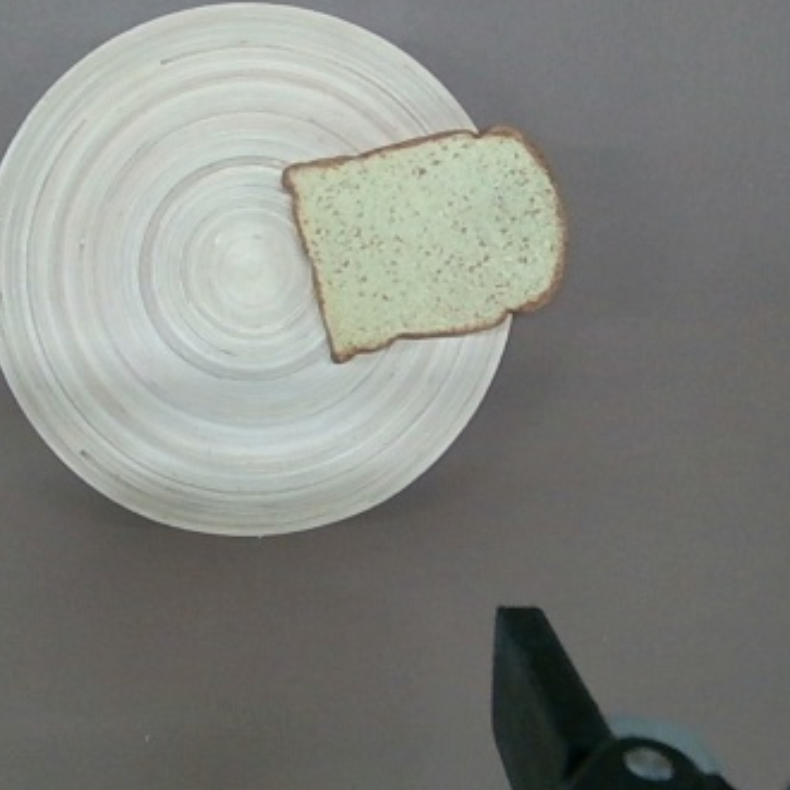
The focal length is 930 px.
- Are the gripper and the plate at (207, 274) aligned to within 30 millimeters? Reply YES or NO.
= NO.
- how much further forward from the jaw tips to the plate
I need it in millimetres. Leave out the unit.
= 384
